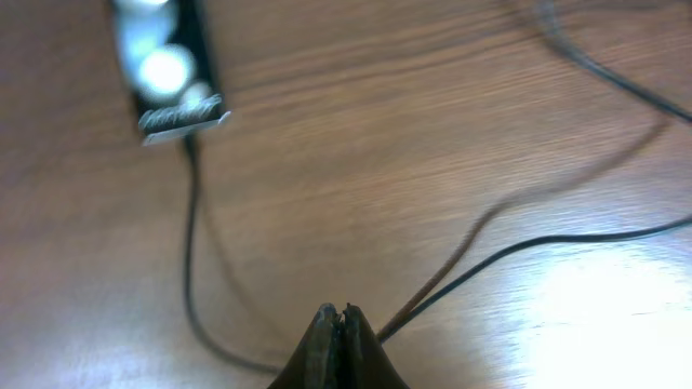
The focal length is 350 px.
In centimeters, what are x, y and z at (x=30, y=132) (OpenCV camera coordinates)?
(-25.3, -4.9, 28.1)

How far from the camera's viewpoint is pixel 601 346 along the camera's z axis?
246 mm

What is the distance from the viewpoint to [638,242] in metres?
0.238

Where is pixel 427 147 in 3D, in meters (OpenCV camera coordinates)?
(0.060, -0.032, 0.247)

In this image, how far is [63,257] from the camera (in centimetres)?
28.5

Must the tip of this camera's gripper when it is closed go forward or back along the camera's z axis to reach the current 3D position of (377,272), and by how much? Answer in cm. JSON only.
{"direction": "forward", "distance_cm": 16.2}

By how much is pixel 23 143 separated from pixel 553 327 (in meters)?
0.434

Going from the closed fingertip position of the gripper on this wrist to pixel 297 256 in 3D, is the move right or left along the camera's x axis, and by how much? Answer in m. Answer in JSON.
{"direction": "left", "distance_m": 0.033}

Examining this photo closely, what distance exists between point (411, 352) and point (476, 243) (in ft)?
0.308

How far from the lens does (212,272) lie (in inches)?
10.65

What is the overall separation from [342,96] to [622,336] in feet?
0.853

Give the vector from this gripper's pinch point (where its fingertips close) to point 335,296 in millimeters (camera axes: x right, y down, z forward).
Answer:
(-5, 42, 167)

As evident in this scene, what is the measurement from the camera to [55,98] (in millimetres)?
277

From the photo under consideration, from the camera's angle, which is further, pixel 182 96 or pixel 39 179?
pixel 39 179

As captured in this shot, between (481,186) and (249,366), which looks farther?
(249,366)

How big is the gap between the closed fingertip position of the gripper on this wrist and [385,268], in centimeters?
16.5

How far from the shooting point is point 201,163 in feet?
0.871

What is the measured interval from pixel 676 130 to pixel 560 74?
0.083 m

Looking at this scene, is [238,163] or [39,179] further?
[39,179]

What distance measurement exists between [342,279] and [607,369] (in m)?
0.199

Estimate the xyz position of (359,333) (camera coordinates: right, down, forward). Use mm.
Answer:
(4, 30, 75)

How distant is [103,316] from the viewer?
28.4 cm

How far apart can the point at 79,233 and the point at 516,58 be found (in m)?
0.356

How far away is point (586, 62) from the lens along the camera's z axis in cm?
23.2

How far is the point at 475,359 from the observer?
0.255 metres
